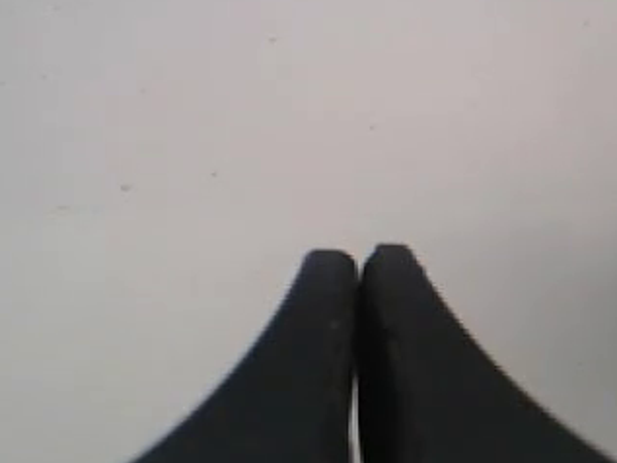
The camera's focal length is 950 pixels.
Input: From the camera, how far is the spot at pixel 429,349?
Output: 3.6 in.
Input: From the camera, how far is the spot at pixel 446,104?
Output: 19.5 in.
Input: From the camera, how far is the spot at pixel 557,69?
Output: 20.2 in.
